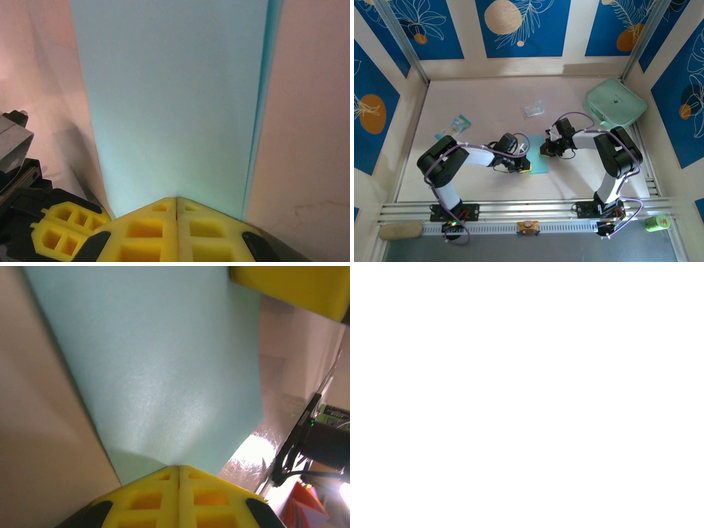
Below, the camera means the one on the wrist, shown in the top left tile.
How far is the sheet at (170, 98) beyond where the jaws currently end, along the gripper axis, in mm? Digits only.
6

